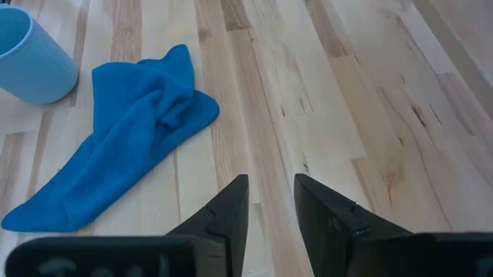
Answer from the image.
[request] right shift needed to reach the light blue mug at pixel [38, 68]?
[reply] No.
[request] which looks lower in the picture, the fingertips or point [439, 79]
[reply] The fingertips.
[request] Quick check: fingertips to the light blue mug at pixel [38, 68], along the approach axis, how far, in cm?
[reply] 20.7
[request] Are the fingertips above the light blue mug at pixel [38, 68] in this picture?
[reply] No.
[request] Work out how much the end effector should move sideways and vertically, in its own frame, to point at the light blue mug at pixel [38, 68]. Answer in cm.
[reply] 25.7 left and 3.2 up
